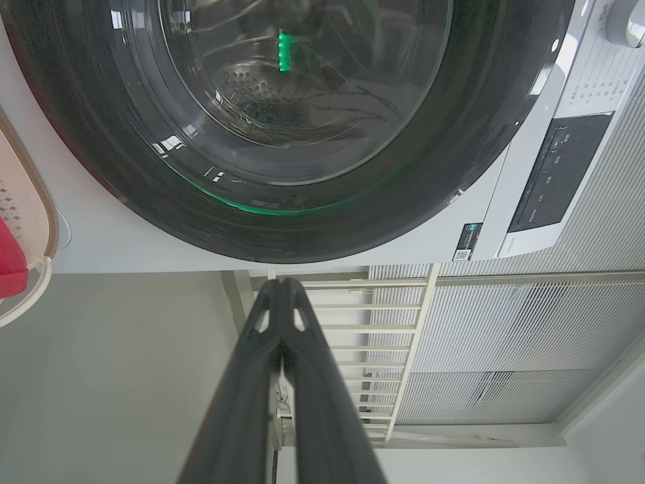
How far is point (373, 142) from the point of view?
0.422 metres

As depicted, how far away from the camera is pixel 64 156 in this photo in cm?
37.6

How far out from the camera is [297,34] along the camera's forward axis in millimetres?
381

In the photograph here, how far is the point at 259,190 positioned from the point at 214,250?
0.101 metres

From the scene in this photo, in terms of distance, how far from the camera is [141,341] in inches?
34.55

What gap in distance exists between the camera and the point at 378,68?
386 mm

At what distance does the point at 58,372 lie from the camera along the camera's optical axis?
552 millimetres

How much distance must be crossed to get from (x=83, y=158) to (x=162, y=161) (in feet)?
0.288

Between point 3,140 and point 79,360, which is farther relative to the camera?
point 79,360

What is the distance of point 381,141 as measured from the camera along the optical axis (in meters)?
0.419

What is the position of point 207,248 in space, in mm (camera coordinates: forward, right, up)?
(417, -152, -8)

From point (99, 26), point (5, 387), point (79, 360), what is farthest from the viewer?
point (79, 360)

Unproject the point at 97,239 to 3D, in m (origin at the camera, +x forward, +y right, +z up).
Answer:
(0.435, -0.329, 0.004)

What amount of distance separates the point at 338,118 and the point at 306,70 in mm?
69

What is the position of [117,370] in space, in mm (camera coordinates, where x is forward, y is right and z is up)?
(756, -528, -333)

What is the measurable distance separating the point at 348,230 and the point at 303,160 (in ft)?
0.364

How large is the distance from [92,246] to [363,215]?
1.304 feet

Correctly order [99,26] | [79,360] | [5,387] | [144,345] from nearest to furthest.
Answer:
[99,26] < [5,387] < [79,360] < [144,345]

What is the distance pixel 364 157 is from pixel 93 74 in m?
0.325

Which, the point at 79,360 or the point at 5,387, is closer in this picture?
the point at 5,387

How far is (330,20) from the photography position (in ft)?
1.218

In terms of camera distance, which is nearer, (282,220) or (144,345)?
(282,220)

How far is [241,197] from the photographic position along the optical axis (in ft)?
1.408
